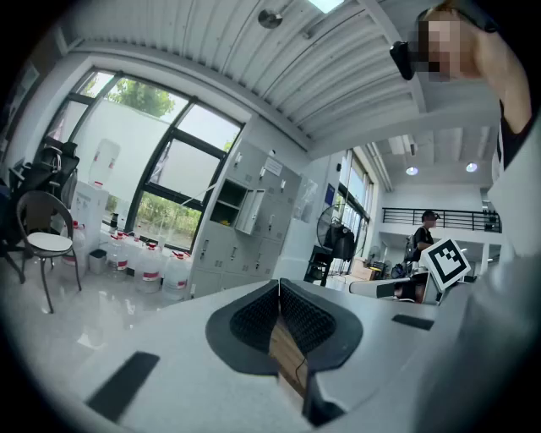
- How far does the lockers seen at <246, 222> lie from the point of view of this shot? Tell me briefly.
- Estimated at 1.13m.
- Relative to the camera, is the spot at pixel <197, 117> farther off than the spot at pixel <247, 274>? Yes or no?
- yes
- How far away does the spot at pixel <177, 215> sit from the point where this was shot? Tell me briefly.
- 1.53m or so.
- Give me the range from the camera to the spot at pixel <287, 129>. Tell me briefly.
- 1.89m or so.
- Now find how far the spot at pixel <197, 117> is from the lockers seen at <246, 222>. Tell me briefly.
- Approximately 1.90m.
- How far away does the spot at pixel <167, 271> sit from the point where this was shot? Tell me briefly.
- Looks like 1.03m.
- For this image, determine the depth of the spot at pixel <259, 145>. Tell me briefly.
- About 1.75m.
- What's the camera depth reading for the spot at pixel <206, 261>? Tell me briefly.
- The depth is 1.08m.
